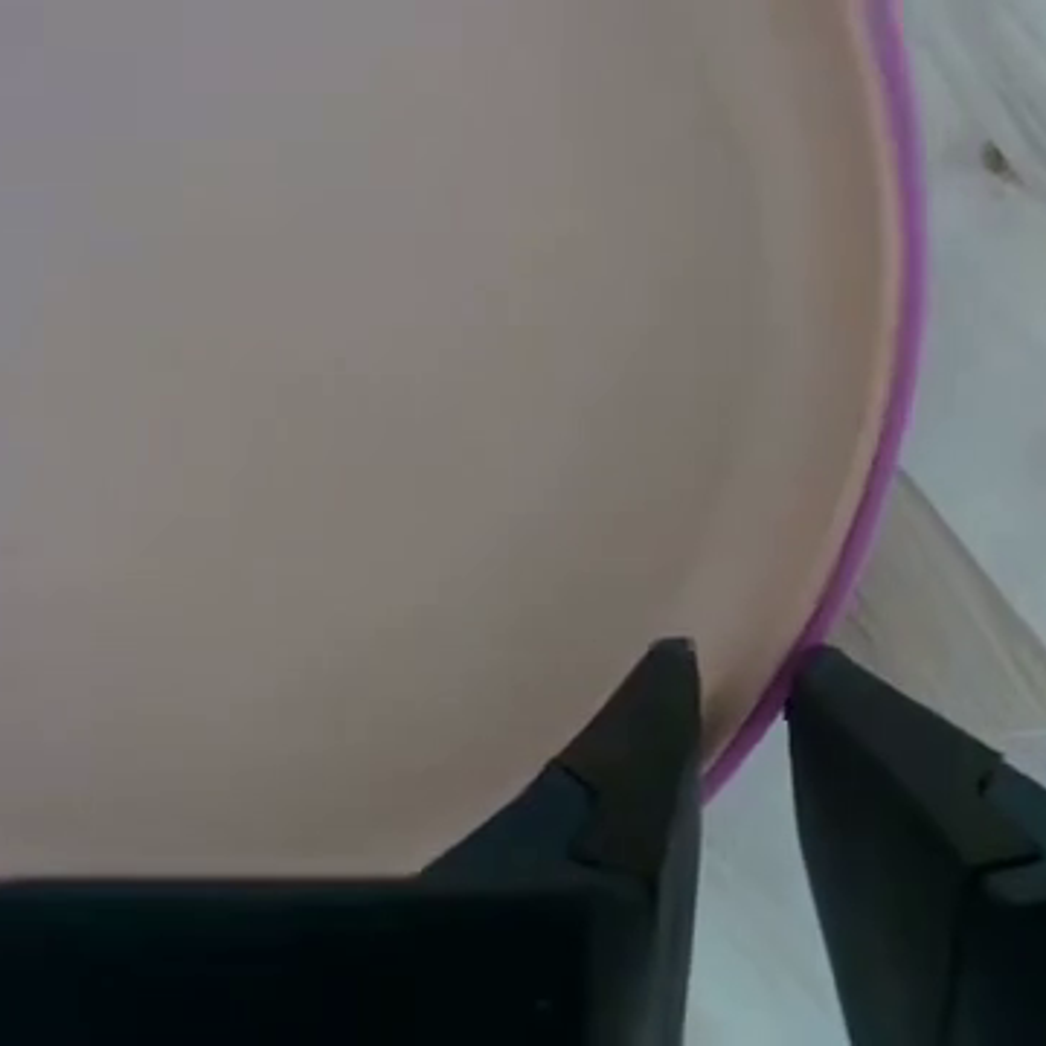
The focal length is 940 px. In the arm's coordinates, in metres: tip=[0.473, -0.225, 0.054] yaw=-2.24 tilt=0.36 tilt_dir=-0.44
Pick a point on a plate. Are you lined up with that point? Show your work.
Plate: pixel (315, 364)
Spot straight below the gripper: (750, 636)
Offset right in the image ≈ -0.072 m
Offset up in the image ≈ 0.045 m
Image right, in the arm's axes = (cos(yaw), sin(yaw)) = (cos(-2.24), sin(-2.24)) = (-0.620, -0.784)
Image up, in the arm's axes = (-sin(yaw), cos(yaw)) = (0.784, -0.620)
Move = offset right × image right + offset up × image up = -0.072 × (-0.620, -0.784) + 0.045 × (0.784, -0.620) = (0.080, 0.029) m
New position = tip + move = (0.473, -0.225) + (0.080, 0.029) = (0.553, -0.196) m
Length of the move = √(0.080² + 0.029²) = 0.085 m
Lined up (within 0.02 m)? 0.085 ≥ 0.02, so no
